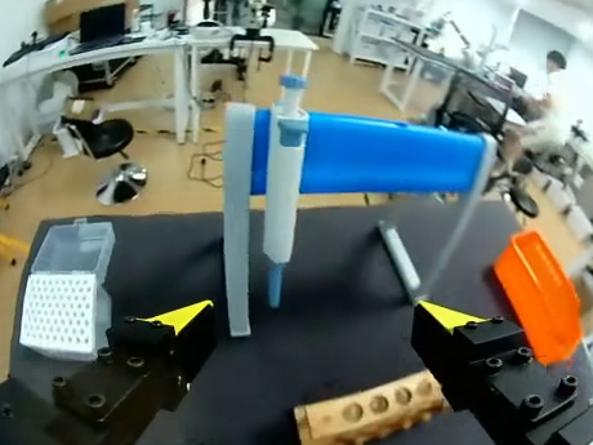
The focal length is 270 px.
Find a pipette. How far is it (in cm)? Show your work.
Position in the image: (282, 186)
Edge pixels: (265, 189), (297, 192)
Size in pixels = √((297 - 265)² + (192 - 189)²) = 32 px
Actual size ≈ 2.4 cm
Depth = focal length × actual size / size in pixels = 270 × 2.4 / 32 = 20.2 cm
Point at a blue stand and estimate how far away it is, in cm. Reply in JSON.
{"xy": [370, 154], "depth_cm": 23.6}
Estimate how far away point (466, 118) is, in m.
1.454
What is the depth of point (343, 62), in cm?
383.3
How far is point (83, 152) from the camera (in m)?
1.045
